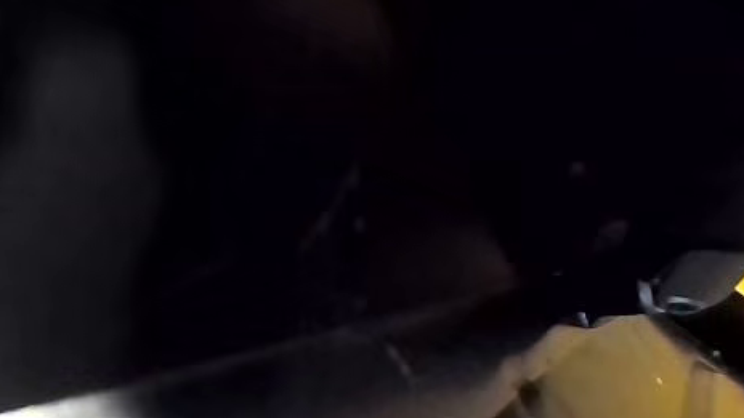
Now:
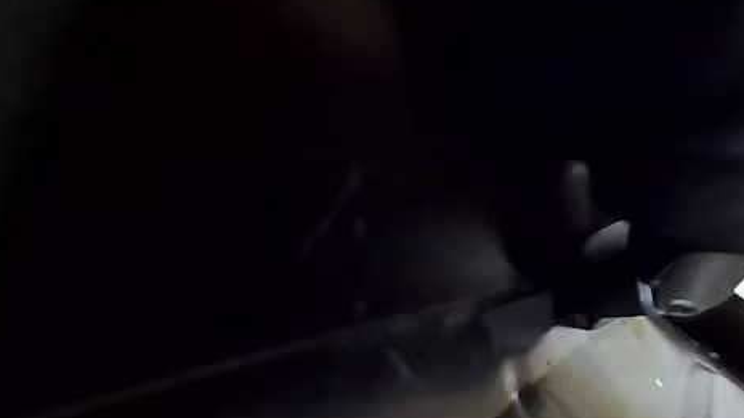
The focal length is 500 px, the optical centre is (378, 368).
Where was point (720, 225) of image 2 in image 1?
on the gripper
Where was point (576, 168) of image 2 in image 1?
on the gripper
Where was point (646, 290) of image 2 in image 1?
on the gripper
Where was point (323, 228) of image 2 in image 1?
on the gripper
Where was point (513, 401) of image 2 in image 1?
on the gripper
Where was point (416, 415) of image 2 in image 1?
on the gripper
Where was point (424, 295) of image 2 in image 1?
on the gripper
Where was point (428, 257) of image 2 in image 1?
on the gripper
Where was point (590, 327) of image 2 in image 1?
on the gripper
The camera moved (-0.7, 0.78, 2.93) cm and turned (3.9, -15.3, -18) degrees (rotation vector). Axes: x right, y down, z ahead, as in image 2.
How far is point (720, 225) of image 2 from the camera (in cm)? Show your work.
Match in image 1: it moves with the camera, so can't triangulate
Depth by eye: about 7.7 cm
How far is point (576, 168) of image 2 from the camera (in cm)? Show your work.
Match in image 1: it moves with the camera, so can't triangulate
Depth by eye: about 8.3 cm
